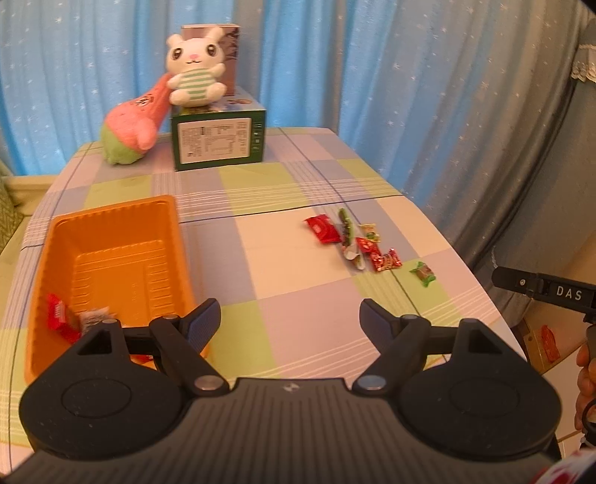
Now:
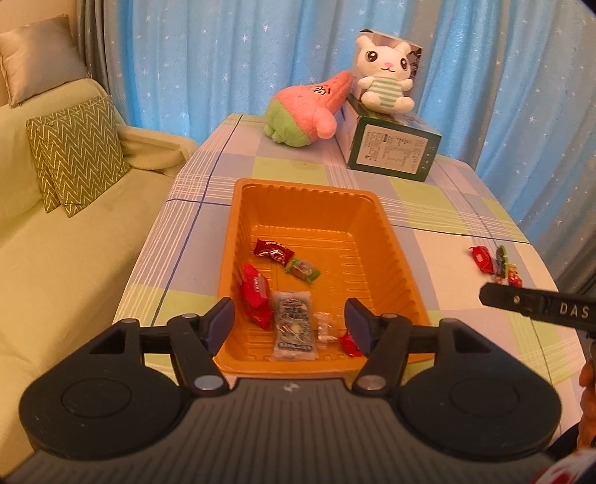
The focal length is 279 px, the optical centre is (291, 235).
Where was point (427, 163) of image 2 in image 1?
[258, 142]
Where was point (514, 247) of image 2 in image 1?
[376, 204]
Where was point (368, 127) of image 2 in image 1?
[180, 125]
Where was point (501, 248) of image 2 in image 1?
[342, 211]
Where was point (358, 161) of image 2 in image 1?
[183, 161]
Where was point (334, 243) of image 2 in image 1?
[144, 254]
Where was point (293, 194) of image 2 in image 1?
[97, 218]
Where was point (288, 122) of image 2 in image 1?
[114, 143]
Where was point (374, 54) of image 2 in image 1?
[180, 50]
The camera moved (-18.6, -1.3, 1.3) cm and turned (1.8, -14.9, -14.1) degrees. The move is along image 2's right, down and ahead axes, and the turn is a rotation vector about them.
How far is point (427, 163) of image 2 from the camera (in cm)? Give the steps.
In image 1: (258, 142)
Lens distortion: too large to triangulate
Depth ≈ 57.8 cm
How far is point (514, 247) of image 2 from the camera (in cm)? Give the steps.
In image 1: (376, 204)
Lens distortion: too large to triangulate
Depth ≈ 48.4 cm
